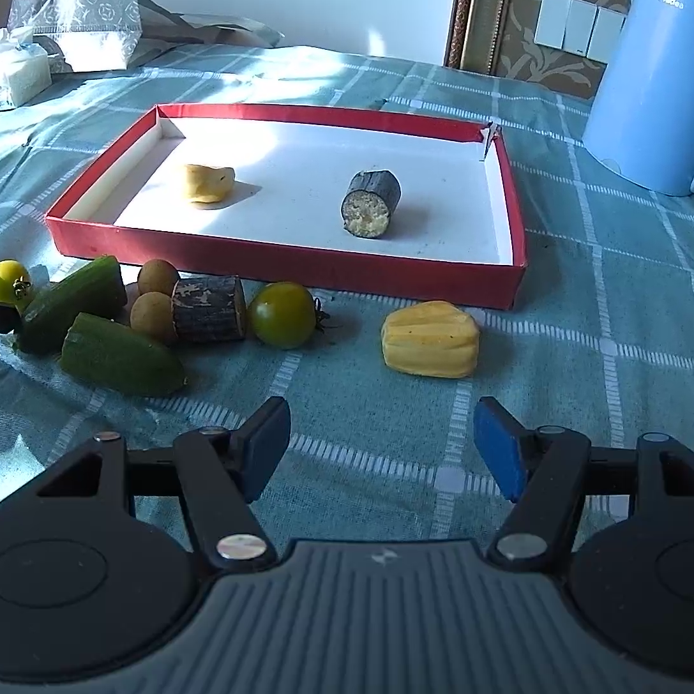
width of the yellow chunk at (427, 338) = 4.8 cm
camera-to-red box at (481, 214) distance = 35.0 cm
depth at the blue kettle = 38.6 cm
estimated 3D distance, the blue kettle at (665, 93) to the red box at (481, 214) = 25.3 cm
